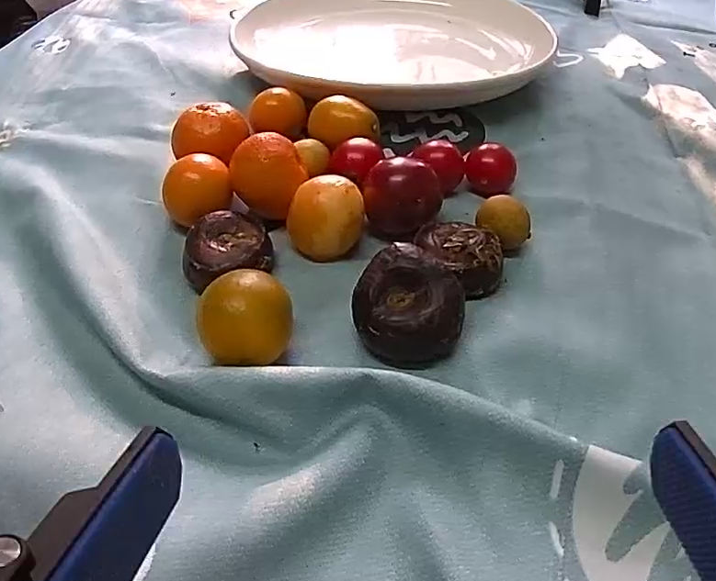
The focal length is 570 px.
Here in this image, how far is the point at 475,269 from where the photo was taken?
239mm

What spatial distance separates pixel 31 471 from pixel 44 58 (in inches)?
17.62

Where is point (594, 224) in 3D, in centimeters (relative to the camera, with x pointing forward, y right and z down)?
(27.9, 12.4, -3.5)

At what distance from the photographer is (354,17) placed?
0.480m

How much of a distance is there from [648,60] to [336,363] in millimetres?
415

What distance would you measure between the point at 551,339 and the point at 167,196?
0.197 metres

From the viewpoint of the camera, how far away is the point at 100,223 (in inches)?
11.49

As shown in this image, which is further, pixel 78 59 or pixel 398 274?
pixel 78 59

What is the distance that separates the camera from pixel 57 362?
8.74 inches

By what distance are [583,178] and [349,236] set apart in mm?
151

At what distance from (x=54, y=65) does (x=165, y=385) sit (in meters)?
0.406

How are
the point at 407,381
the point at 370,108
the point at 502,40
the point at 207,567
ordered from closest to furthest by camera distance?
the point at 207,567 → the point at 407,381 → the point at 370,108 → the point at 502,40

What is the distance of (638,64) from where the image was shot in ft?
1.386

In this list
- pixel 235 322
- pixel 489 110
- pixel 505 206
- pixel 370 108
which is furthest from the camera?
pixel 489 110

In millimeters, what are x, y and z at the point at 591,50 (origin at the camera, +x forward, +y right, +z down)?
(465, 216, -227)

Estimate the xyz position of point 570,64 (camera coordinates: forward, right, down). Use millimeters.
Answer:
(439, 182, -197)

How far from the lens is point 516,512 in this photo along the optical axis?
0.158 meters

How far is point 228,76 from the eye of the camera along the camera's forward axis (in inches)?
16.06

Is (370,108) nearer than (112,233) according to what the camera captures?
No

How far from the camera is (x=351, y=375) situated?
19.0 cm

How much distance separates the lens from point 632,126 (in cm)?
35.7

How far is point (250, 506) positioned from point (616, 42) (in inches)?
20.32

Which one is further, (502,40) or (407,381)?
(502,40)
